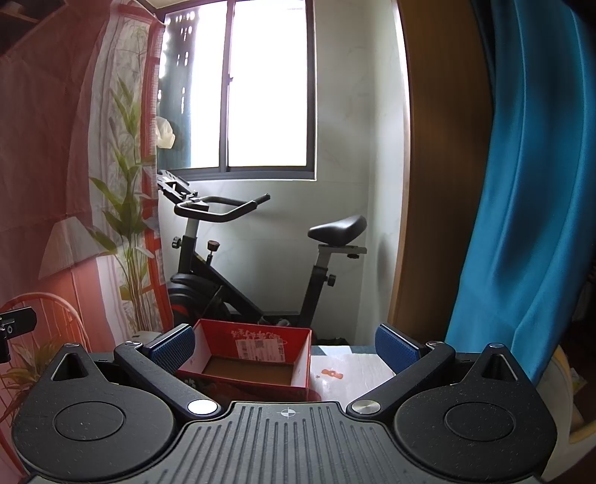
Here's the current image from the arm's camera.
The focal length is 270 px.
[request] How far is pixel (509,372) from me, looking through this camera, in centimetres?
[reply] Approx. 6.0 centimetres
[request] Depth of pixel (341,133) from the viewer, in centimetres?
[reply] Approx. 128.2 centimetres
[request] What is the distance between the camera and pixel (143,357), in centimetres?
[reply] Approx. 7.7 centimetres
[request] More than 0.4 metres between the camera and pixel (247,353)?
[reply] Yes
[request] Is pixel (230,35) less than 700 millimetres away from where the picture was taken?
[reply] No
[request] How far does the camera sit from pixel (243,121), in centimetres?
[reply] Approx. 144.1 centimetres
